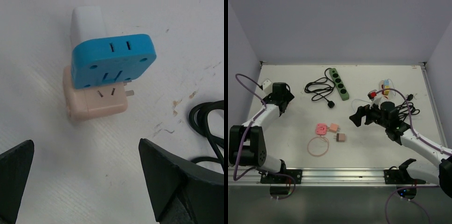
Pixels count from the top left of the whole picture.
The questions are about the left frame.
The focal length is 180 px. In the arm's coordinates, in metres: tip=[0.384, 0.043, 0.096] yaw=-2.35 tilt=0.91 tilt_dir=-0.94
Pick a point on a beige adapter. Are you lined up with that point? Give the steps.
Beige adapter: at (94, 103)
Where the gripper would land, going straight down: (75, 135)
Error right in the picture ≈ 0.012 m
Error up in the picture ≈ 0.035 m
Picture right, in the arm's axes = (cos(yaw), sin(yaw)) = (cos(-2.35), sin(-2.35)) = (-0.703, -0.711)
Picture up, in the arm's axes = (-sin(yaw), cos(yaw)) = (0.711, -0.703)
Move = error right · picture right + error up · picture up = 0.012 · (-0.703, -0.711) + 0.035 · (0.711, -0.703) = (0.016, -0.033) m
Target = tip + move = (0.384, 0.043) + (0.016, -0.033) = (0.400, 0.010) m
Length of the move = √(0.016² + (-0.033)²) = 0.037 m
Lined up (within 0.02 m)? 0.037 ≥ 0.02, so no
